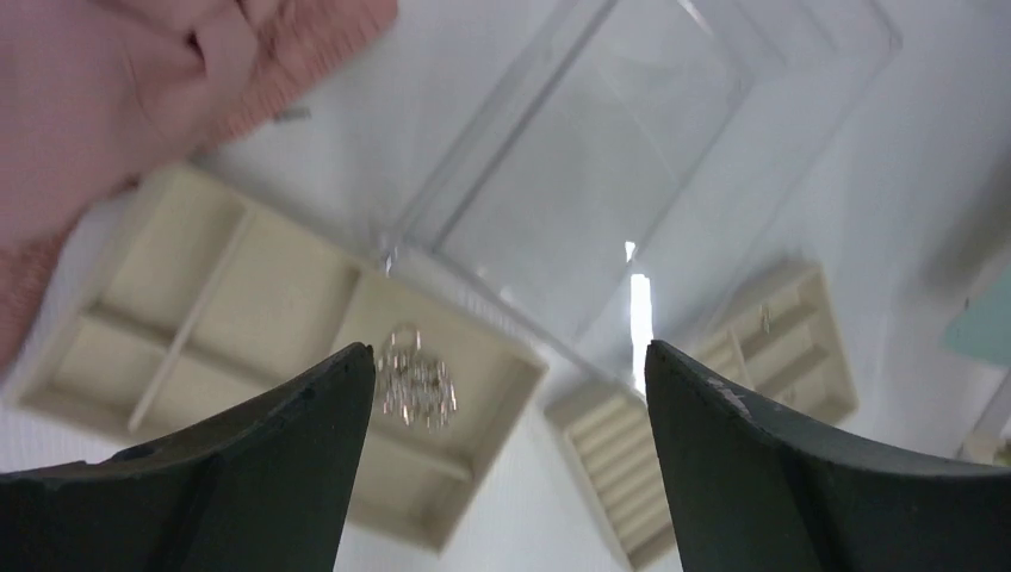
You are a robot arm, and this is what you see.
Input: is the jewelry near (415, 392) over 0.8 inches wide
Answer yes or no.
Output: Yes.
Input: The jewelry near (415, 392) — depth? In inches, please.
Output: 12.1 inches.
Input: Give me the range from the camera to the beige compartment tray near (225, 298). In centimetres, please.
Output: 26.8 centimetres.
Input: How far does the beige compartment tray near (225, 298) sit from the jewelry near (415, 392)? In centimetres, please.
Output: 11.5 centimetres.
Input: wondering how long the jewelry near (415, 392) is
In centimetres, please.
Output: 6.3 centimetres.
